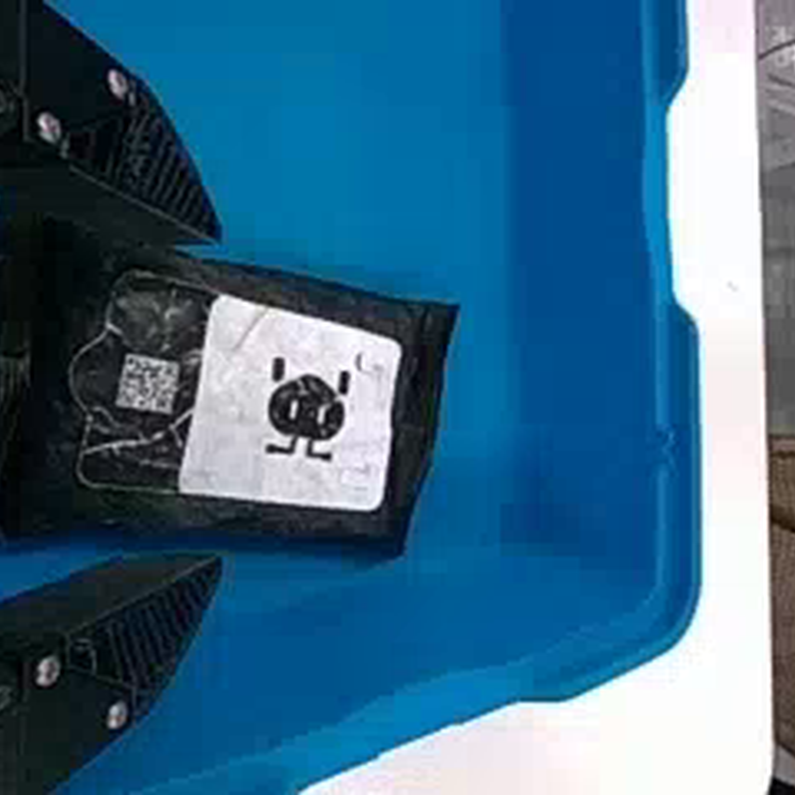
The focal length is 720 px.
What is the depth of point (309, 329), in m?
0.21
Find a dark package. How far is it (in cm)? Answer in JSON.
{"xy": [207, 392], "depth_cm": 19.6}
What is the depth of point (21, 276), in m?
0.18
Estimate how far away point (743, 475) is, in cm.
42.2
